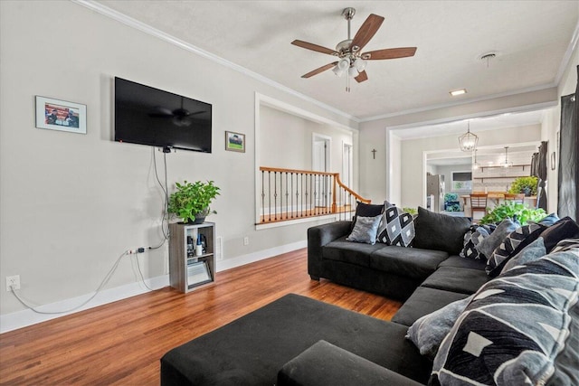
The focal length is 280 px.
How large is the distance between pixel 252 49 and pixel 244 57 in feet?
0.83

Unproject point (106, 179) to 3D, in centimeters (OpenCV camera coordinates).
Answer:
(-180, -13, 273)

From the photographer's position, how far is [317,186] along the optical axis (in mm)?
7340

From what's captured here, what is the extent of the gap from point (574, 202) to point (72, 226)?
15.7 feet

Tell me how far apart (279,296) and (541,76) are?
5.04 m

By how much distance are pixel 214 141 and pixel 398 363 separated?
3.29 m

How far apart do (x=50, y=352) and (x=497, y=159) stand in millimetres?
10665

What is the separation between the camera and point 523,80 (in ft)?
14.3

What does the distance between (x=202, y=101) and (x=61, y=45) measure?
140 cm

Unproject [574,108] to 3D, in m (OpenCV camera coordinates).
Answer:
(2.87, -0.84, 2.79)

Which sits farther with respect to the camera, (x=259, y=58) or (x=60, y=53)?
(x=259, y=58)

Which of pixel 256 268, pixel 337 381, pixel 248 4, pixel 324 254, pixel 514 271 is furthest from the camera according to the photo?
pixel 256 268

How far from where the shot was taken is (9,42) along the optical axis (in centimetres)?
221

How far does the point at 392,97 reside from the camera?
17.0ft

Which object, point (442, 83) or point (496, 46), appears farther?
point (442, 83)

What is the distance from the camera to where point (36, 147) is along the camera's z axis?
7.67ft

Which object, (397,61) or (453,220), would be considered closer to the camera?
(453,220)

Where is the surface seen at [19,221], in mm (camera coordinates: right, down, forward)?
(-2182, 234, 2248)

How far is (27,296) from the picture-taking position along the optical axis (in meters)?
2.30

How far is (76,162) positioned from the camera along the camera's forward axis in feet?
8.34

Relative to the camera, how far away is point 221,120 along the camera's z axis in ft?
12.4

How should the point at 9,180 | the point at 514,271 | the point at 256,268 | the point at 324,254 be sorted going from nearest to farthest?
the point at 514,271, the point at 9,180, the point at 324,254, the point at 256,268

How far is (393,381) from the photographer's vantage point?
2.41ft
